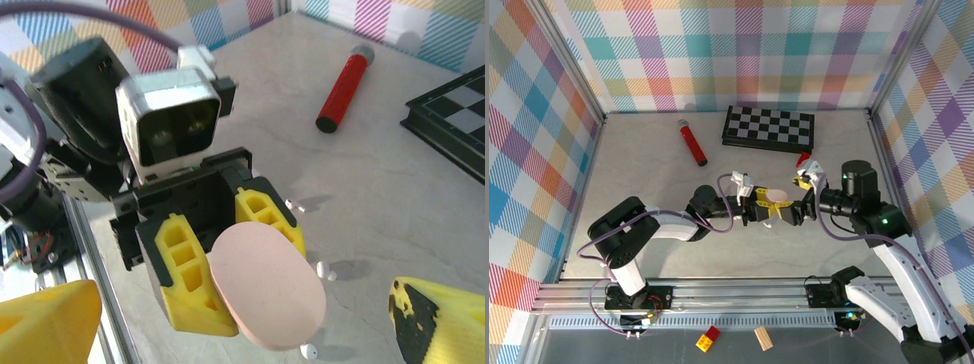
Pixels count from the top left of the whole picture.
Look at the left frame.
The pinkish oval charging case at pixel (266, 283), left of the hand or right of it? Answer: right
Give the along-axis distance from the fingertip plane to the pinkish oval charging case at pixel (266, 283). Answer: 3 cm
